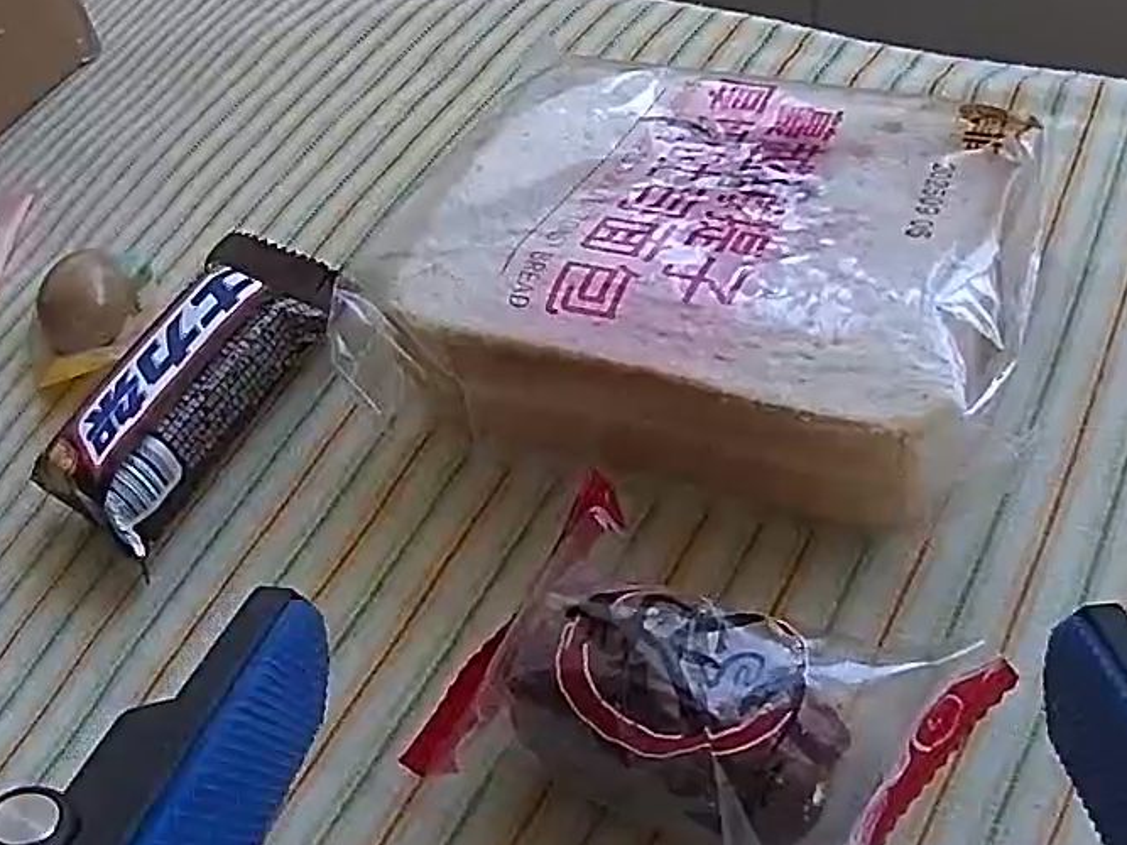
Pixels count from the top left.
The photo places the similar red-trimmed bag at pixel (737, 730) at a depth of 125 millimeters.
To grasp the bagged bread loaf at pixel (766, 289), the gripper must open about 109 millimeters.
